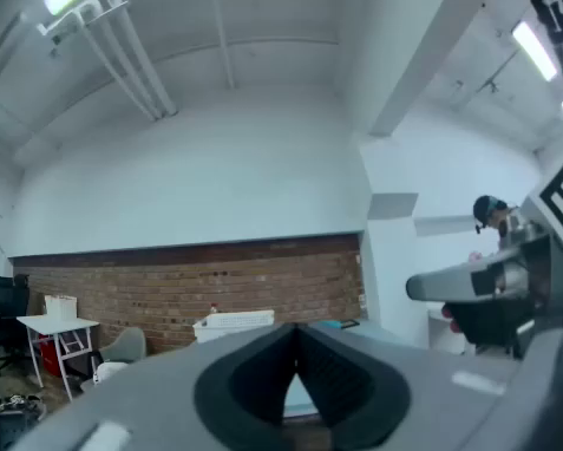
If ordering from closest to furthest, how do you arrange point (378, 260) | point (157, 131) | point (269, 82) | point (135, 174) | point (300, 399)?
point (300, 399), point (378, 260), point (135, 174), point (157, 131), point (269, 82)

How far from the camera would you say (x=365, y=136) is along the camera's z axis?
1235 mm

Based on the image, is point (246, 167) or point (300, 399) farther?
point (246, 167)

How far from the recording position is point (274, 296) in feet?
4.082

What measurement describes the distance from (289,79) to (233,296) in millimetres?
2207

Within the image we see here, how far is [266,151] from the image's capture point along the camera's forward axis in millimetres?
1413

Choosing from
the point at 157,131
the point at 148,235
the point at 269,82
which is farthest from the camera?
the point at 269,82

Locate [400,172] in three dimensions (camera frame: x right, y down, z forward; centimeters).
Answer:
(87.0, -40.0, 114.2)

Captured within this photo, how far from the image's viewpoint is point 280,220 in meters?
1.258

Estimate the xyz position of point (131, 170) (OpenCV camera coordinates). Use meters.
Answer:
(-1.405, -0.533, 1.386)

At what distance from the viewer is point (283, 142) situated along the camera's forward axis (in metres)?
1.443

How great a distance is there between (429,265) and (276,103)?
2086 mm

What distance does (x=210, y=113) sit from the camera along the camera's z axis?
1.543 metres

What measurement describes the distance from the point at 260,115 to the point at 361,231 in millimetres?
1371

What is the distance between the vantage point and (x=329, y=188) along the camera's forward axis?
1.332 meters

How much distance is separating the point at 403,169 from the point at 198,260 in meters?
1.708

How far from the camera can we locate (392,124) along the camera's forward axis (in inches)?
45.27

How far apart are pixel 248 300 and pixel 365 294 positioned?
2.951 ft

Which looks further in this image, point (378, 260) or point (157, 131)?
point (157, 131)

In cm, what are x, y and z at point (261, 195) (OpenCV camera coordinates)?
(-14.8, -22.3, 130.7)

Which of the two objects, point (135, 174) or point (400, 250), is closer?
point (400, 250)

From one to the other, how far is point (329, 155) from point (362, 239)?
0.739 metres

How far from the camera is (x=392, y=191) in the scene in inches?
43.10
